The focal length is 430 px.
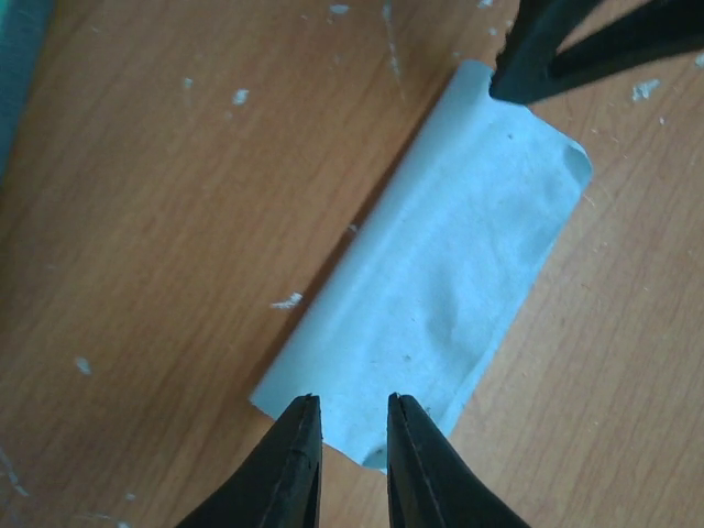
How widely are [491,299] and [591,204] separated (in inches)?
2.16

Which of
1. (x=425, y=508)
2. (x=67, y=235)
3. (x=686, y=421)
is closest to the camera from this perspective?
(x=425, y=508)

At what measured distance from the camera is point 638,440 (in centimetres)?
16.0

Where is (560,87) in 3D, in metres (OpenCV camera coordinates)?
(0.059, -0.049, 0.118)

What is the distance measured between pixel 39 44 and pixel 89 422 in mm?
124

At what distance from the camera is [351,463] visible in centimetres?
14.7

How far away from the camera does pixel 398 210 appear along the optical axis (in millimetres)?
150

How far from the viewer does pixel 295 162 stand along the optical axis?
0.15 metres

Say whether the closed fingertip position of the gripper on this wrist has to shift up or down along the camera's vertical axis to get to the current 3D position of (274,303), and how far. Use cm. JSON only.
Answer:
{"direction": "up", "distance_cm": 2.2}

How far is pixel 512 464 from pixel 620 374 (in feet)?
0.18

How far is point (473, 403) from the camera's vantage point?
0.15m

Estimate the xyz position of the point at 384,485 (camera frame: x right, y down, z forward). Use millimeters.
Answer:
(12, 76, 148)

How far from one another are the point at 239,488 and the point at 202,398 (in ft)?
0.30

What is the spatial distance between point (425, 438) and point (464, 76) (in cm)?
13.3

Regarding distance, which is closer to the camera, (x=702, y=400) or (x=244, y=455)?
(x=244, y=455)

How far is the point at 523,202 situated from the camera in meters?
0.16

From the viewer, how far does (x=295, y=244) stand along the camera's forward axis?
0.15 meters

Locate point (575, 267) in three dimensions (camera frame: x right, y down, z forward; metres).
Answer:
(0.086, 0.001, 0.161)

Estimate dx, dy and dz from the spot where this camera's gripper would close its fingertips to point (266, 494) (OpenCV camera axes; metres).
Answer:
(-0.012, -0.005, -0.038)

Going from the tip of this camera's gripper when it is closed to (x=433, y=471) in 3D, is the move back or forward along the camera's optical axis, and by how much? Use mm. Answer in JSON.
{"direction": "back", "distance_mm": 34}

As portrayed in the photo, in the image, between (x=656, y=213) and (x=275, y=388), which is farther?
(x=656, y=213)

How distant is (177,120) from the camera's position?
0.15 m

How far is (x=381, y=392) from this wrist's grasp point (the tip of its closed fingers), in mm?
55

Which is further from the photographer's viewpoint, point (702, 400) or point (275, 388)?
point (702, 400)

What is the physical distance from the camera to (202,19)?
149 millimetres

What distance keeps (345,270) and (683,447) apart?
14.6cm

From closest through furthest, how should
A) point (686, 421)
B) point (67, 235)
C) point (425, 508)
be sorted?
1. point (425, 508)
2. point (67, 235)
3. point (686, 421)
